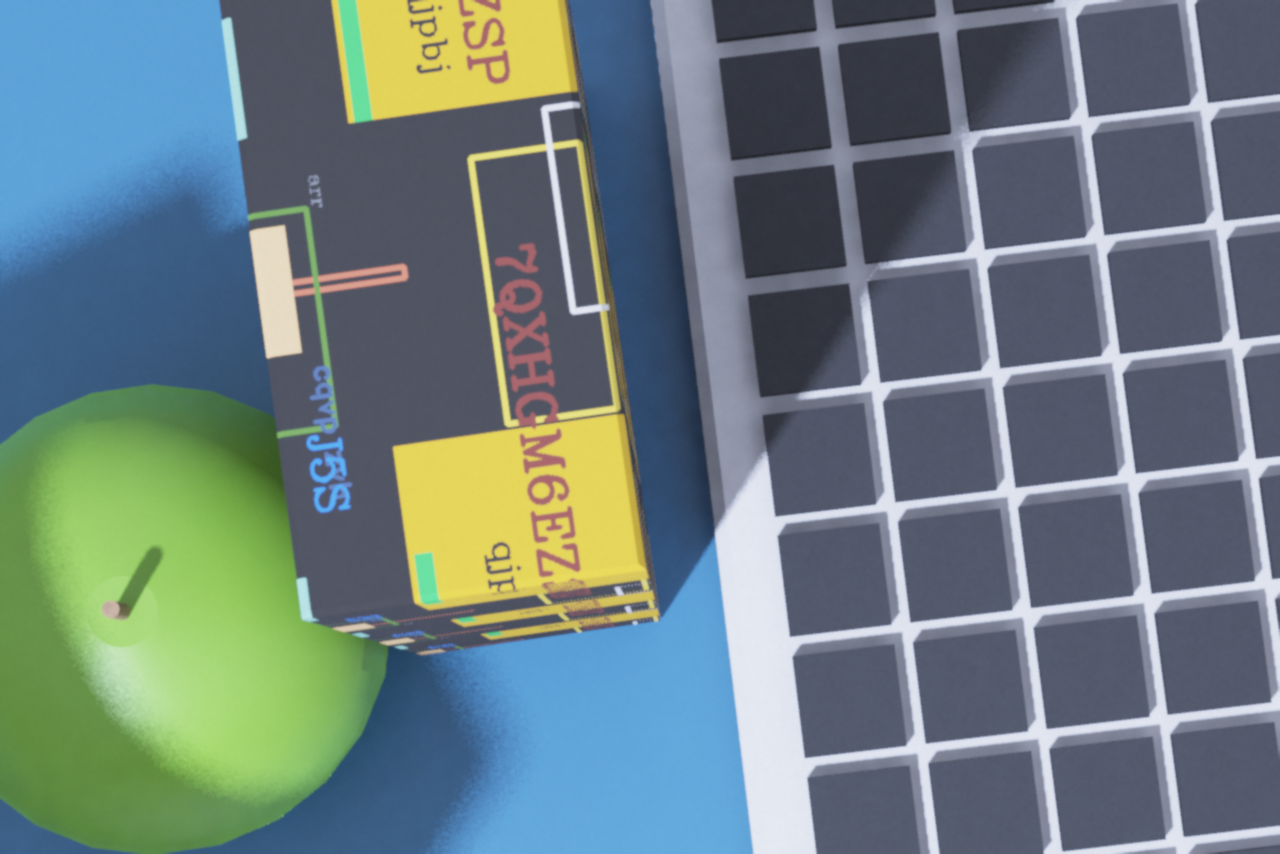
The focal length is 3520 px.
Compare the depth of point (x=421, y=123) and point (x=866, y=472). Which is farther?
Point (x=866, y=472).

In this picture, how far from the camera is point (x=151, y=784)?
509 mm.

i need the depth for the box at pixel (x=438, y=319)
394 mm.

